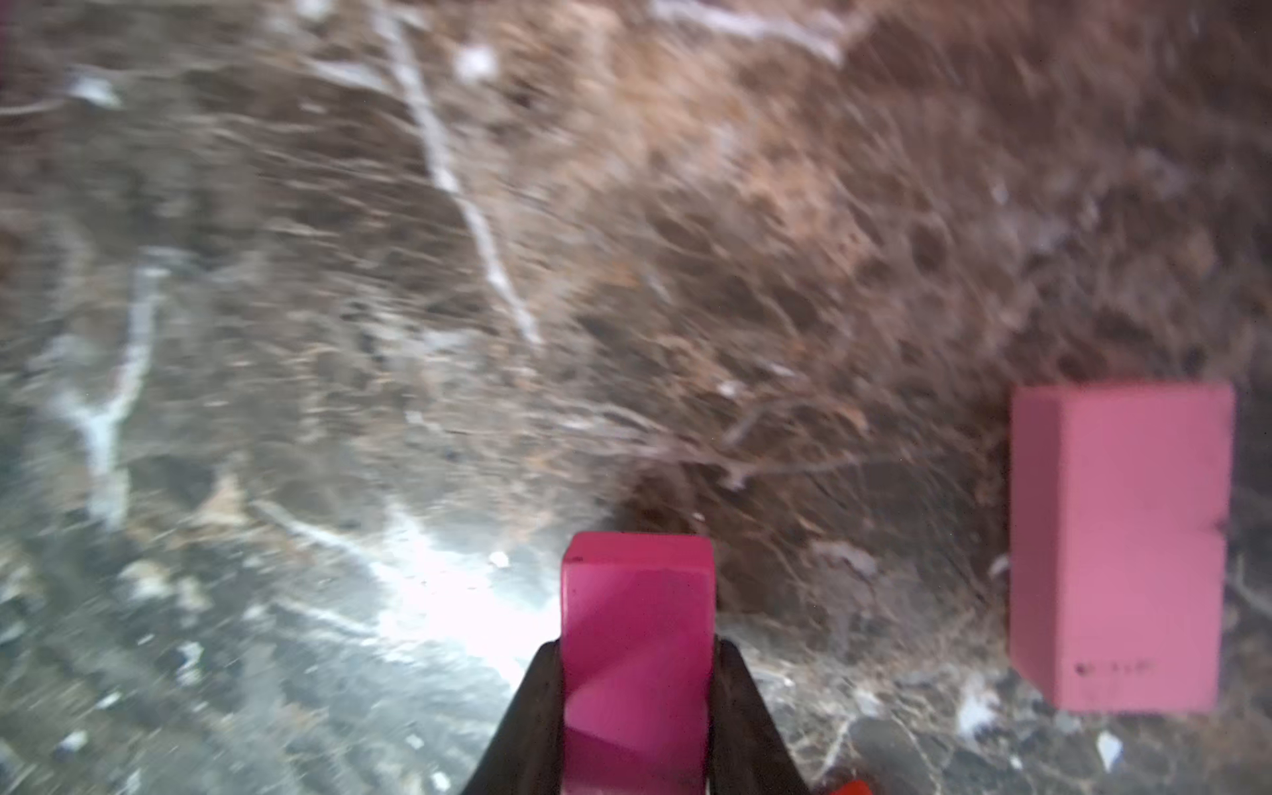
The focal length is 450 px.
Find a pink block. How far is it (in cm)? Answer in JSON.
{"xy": [1119, 542], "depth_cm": 8.6}
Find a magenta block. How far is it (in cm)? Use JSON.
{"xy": [636, 597], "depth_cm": 8.4}
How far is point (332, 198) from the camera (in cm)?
11.0
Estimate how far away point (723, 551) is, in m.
0.109
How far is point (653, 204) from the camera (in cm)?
10.2
